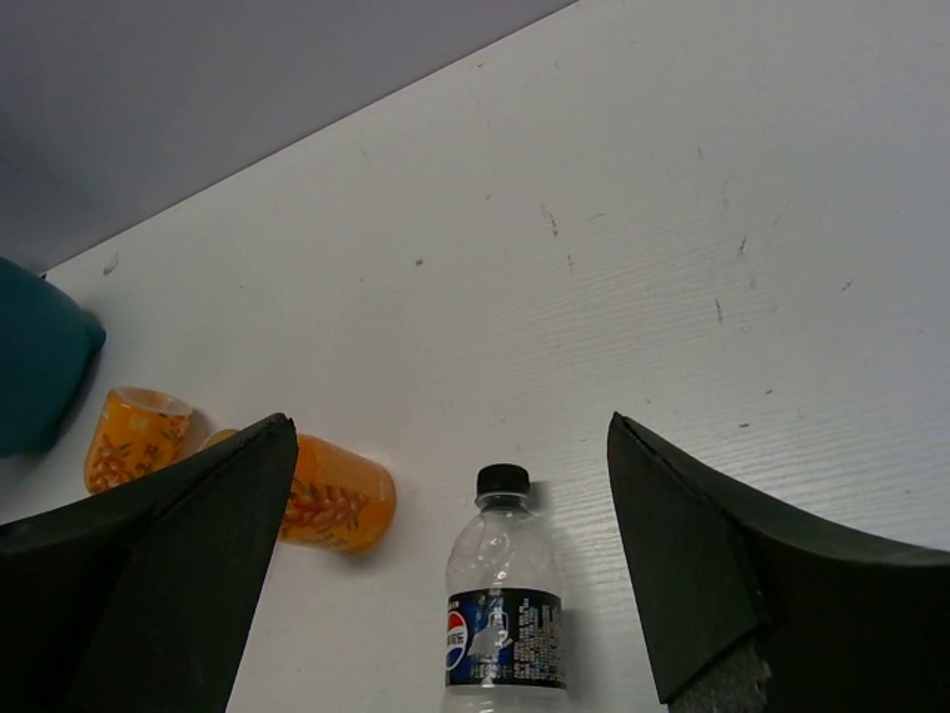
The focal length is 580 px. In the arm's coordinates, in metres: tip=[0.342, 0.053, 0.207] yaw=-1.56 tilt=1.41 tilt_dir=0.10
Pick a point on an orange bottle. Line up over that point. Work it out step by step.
Orange bottle: pixel (342, 505)
Where the gripper would land: (638, 556)
Offset right in the picture ≈ -0.155 m
Offset up in the picture ≈ 0.033 m
Picture right, in the arm's axes = (cos(yaw), sin(yaw)) = (cos(-1.56), sin(-1.56)) = (0.011, -1.000)
Picture up, in the arm's axes = (-sin(yaw), cos(yaw)) = (1.000, 0.011)
Move = offset right × picture right + offset up × picture up = -0.155 × (0.011, -1.000) + 0.033 × (1.000, 0.011) = (0.031, 0.155) m
Goal = tip + move = (0.342, 0.053) + (0.031, 0.155) = (0.373, 0.208) m
Distance to move = √(0.031² + 0.155²) = 0.158 m
Lined up to begin with (within 0.02 m)? 0.158 ≥ 0.02, so no
